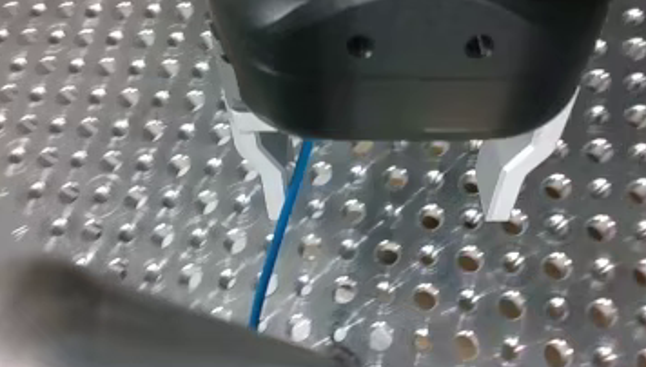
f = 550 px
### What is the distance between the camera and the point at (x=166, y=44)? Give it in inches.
9.4in

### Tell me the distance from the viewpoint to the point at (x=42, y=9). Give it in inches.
10.3in

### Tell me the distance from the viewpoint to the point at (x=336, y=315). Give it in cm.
18.9cm

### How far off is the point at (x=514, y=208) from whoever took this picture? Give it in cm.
19.1cm

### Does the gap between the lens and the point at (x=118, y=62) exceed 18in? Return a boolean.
False

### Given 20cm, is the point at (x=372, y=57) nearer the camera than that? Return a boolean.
True

